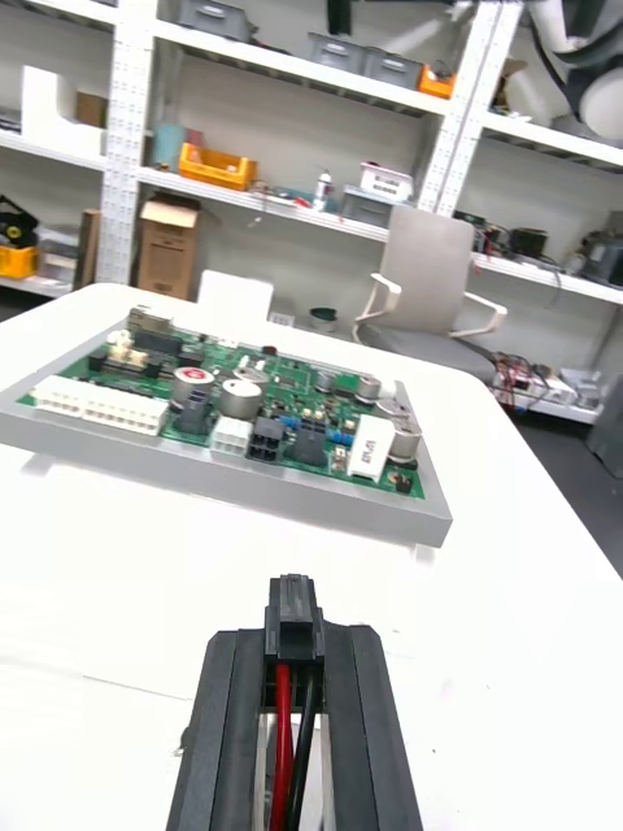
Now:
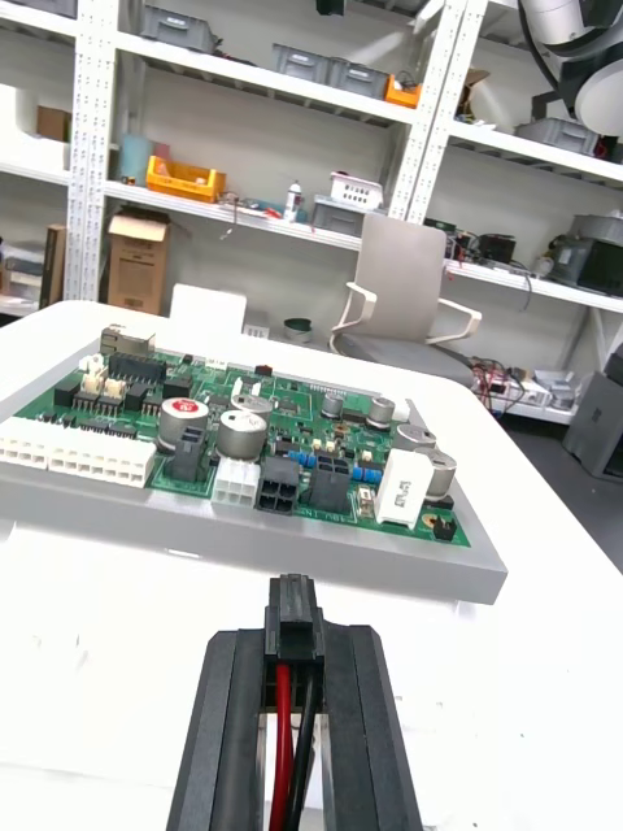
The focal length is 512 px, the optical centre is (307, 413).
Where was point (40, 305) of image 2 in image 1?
[74, 287]
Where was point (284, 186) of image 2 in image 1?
[315, 175]
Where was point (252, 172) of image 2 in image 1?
[283, 160]
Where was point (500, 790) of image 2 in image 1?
[457, 722]
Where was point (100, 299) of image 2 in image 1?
[131, 282]
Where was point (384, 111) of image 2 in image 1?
[417, 101]
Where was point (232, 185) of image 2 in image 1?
[264, 173]
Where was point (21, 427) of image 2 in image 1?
[61, 384]
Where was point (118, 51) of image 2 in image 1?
[156, 38]
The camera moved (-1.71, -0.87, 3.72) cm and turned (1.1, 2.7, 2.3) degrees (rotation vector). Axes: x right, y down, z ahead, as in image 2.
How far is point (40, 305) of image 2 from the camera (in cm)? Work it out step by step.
Match in image 1: (74, 287)
Lens distortion: small
Without the rotation = (74, 287) rotated by (-1.1, -2.7, -2.3) degrees = (41, 305)
Disparity in x = 41 − 40 = 1 px, too small to triangulate
Depth ≈ 240.1 cm
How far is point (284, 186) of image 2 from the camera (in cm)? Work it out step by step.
Match in image 1: (315, 175)
Lens distortion: small
Without the rotation = (315, 175) rotated by (-1.1, -2.7, -2.3) degrees = (282, 187)
Disparity in x = 282 − 284 = -2 px, too small to triangulate
Depth ≈ 276.2 cm
